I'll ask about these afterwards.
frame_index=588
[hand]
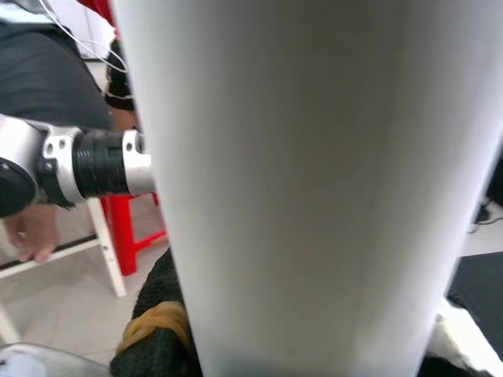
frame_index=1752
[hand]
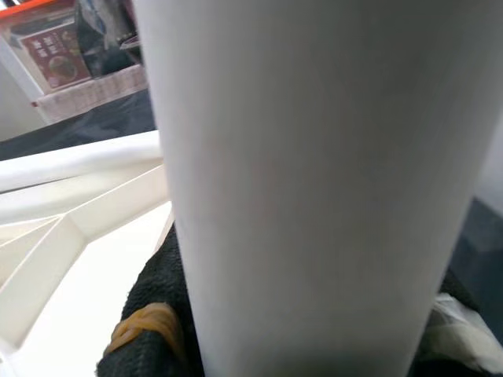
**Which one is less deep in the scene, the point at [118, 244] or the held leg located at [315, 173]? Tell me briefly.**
Closer: the held leg located at [315, 173]

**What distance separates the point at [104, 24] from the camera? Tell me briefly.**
The point at [104, 24] sits about 106.7 cm away.

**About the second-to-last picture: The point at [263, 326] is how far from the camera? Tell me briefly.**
Roughly 6.3 cm.

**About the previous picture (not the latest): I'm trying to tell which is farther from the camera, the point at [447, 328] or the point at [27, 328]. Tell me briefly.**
It's the point at [27, 328].

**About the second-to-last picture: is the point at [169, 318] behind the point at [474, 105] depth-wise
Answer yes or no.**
Yes.

